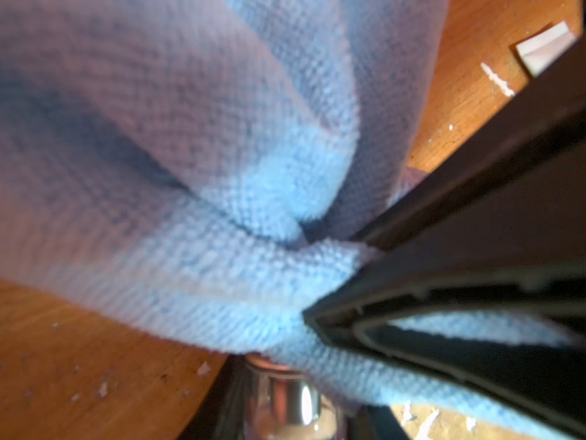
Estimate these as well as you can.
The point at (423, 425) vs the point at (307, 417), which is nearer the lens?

the point at (307, 417)

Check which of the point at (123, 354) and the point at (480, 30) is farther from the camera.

the point at (480, 30)

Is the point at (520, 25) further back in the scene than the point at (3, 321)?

yes

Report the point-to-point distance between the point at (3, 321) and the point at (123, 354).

37 mm

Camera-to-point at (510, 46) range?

152 mm

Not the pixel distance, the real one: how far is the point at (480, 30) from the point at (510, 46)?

23 mm

